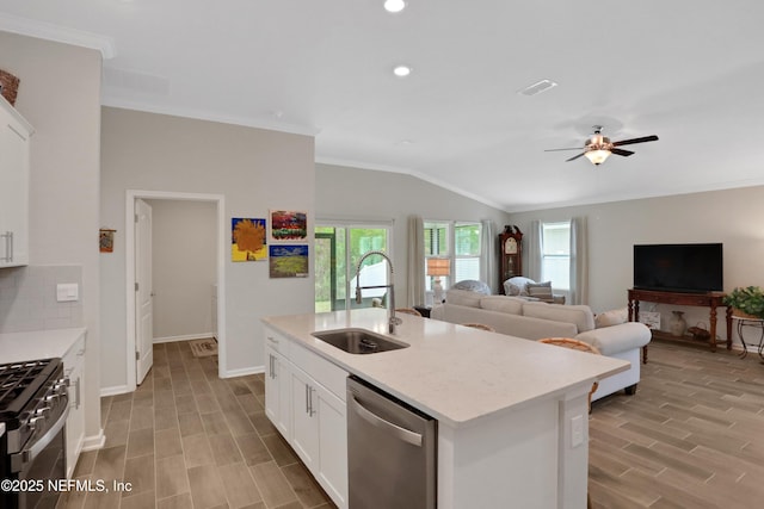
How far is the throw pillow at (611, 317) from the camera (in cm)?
403.7
